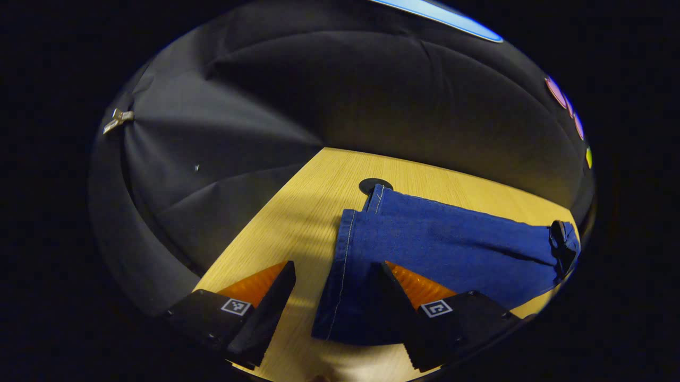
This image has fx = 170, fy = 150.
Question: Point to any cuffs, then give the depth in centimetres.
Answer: (366, 238), 19.0 centimetres

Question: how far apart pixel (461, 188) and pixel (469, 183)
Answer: Looks like 3.8 centimetres.

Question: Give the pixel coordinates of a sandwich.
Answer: I can't tell, because I don't see any sandwich.

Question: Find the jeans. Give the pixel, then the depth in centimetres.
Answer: (451, 249), 17.1 centimetres

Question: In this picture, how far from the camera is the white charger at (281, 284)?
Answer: There isn't a white charger in this view.

